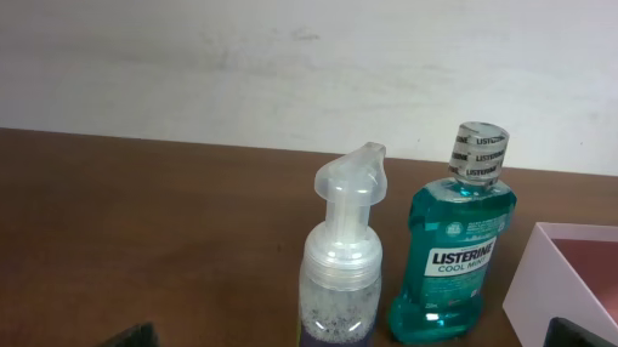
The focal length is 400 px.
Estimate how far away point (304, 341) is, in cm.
21.4
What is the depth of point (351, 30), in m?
0.538
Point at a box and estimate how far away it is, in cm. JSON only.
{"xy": [614, 278], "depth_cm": 34.0}
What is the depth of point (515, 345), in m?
0.322
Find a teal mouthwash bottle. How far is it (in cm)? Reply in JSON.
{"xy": [464, 203], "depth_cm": 24.6}
